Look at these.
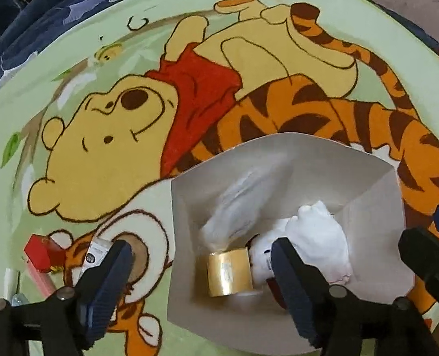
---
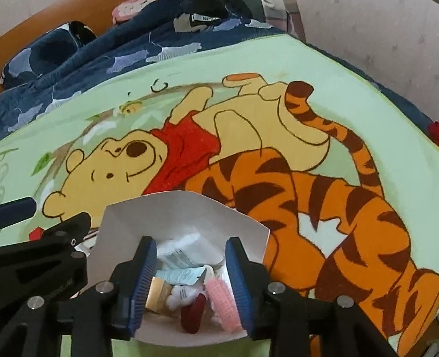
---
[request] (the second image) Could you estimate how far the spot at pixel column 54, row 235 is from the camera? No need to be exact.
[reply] 11 cm
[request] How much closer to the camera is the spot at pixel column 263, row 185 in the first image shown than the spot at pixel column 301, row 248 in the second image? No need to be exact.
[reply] 14 cm
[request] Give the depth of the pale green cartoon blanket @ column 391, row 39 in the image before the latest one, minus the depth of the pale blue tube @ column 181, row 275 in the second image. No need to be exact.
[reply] 16 cm
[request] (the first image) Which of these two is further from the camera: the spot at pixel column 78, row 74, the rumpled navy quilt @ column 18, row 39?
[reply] The rumpled navy quilt @ column 18, row 39
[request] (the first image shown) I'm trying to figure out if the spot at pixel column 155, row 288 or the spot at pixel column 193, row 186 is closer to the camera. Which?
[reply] The spot at pixel column 193, row 186
